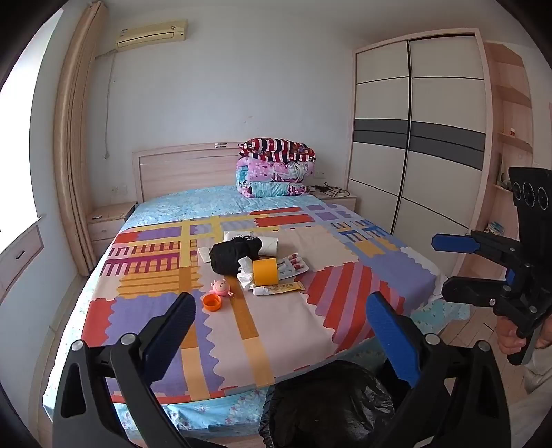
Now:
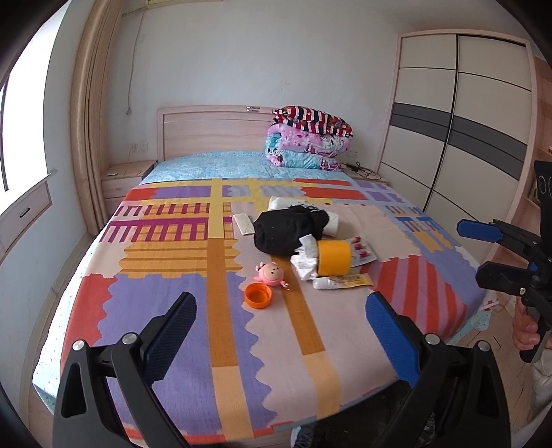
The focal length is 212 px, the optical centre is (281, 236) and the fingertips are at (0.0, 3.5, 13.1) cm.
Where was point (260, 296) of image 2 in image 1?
[213, 303]
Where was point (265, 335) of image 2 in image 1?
[217, 327]
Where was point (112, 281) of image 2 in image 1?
[113, 302]
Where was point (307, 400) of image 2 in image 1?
[245, 370]
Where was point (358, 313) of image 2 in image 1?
[288, 310]
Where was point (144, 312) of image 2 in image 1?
[137, 319]
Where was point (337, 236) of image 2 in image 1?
[277, 255]
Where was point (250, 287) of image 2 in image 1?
[206, 297]
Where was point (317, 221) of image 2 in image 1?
[252, 246]
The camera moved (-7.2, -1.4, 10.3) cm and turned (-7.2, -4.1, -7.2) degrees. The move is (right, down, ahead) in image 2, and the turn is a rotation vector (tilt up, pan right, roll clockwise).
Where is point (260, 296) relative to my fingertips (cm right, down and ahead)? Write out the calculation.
In image 1: (213, 303)
Lens distortion: too large to triangulate
Depth ≈ 23.6 cm
Right of the camera ≈ -2.5 cm
Down from the camera ≈ 7.0 cm
Offset = (right, down, depth) - fingertips = (-2.5, 7.0, 23.6) - (0.0, 3.5, 13.1) = (-2.5, 3.5, 10.5) cm
Between the fingers? no
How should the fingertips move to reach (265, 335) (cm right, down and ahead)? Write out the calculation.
In image 1: (217, 327)
Lens distortion: too large to triangulate
Depth ≈ 19.8 cm
Right of the camera ≈ -1.6 cm
Down from the camera ≈ 10.1 cm
Offset = (right, down, depth) - fingertips = (-1.6, 10.1, 19.8) - (0.0, 3.5, 13.1) = (-1.6, 6.6, 6.7) cm
Between the fingers? no
